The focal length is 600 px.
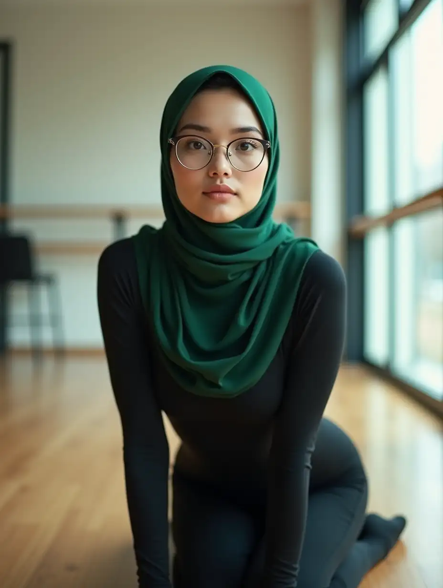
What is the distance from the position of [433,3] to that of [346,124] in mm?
1643

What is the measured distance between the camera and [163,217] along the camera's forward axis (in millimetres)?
4914

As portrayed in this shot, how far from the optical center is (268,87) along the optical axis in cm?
499

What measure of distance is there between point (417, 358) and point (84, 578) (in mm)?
2578

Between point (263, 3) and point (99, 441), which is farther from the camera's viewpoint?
point (263, 3)

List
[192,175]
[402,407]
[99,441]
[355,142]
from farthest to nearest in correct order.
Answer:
1. [355,142]
2. [402,407]
3. [99,441]
4. [192,175]

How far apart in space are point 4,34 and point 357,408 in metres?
4.38

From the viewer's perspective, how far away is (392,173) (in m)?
3.59

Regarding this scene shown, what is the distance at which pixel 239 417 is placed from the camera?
984mm

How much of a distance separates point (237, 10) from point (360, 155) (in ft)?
5.46

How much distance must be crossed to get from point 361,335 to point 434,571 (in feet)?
10.6

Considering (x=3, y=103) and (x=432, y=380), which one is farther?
(x=3, y=103)

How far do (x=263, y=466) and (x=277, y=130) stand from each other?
59cm

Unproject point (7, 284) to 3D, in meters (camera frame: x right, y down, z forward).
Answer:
(-1.60, -0.07, 4.48)

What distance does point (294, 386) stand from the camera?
938 mm

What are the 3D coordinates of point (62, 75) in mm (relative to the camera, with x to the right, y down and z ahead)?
(-1353, -1862, 5105)

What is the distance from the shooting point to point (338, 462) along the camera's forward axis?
120 centimetres

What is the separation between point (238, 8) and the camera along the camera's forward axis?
4.93 metres

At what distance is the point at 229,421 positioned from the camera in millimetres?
997

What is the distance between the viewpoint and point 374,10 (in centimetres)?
411

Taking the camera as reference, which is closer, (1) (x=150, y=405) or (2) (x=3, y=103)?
(1) (x=150, y=405)

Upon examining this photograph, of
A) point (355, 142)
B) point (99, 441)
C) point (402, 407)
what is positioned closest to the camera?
point (99, 441)

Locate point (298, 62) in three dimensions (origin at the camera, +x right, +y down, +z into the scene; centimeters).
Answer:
(64, -191, 496)
